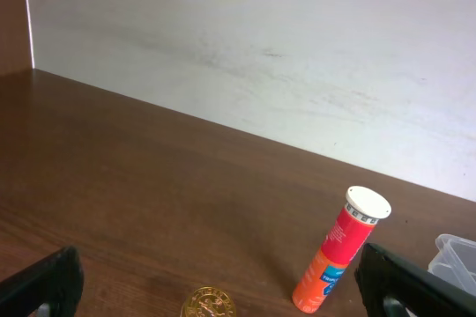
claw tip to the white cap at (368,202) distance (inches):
6
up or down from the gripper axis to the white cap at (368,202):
down
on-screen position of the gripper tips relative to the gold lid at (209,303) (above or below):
above
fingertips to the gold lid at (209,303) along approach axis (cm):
11
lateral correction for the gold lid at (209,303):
left
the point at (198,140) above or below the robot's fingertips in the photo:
above
